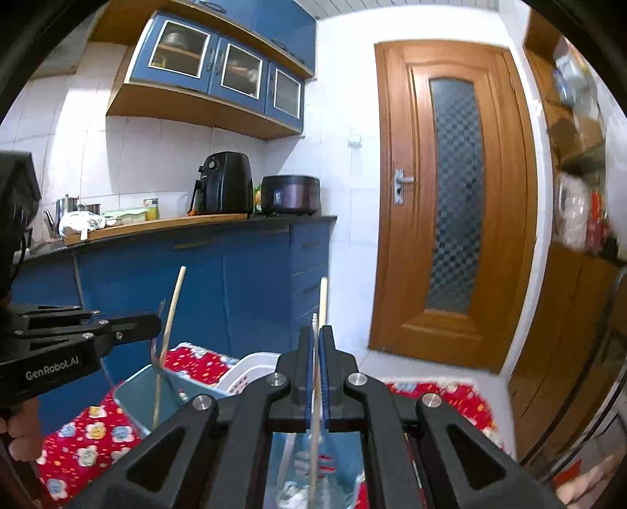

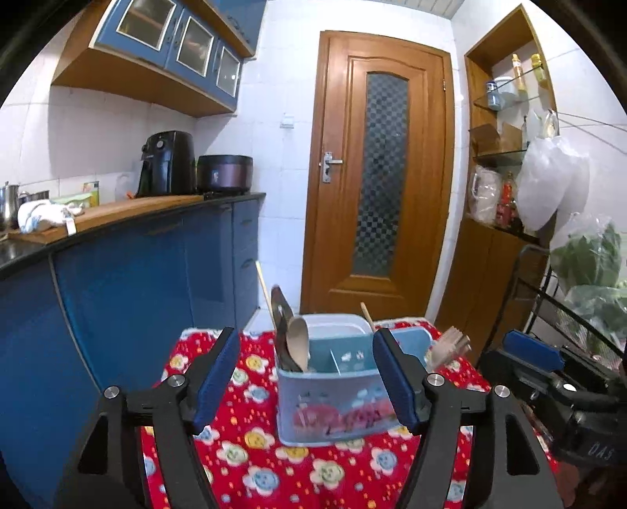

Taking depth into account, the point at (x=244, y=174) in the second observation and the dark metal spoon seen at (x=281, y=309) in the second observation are 110.8cm apart.
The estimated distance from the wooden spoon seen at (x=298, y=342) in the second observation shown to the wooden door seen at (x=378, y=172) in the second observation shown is 129.2cm.
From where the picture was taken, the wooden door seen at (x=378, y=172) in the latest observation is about 129.5cm away.
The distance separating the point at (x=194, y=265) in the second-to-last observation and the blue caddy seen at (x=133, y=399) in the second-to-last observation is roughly 57.2cm.
